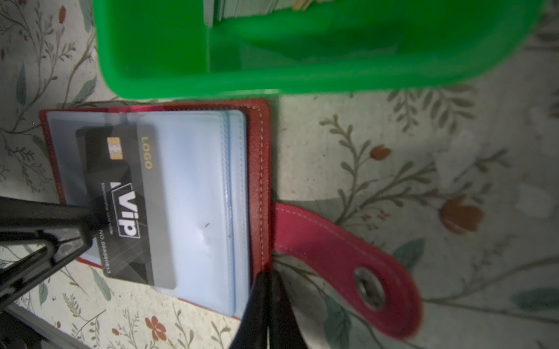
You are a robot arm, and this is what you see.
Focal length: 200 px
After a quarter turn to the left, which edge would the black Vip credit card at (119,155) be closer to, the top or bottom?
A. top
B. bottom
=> B
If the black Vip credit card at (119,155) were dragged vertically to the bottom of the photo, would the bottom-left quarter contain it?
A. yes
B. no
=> A
